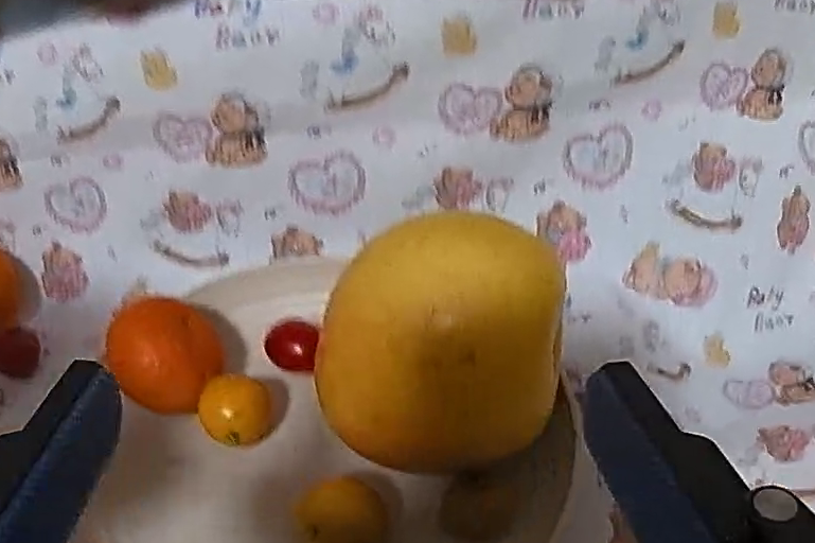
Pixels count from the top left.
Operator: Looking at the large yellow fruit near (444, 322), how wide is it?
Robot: about 7.1 centimeters
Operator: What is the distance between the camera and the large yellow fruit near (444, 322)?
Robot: about 17.6 centimeters
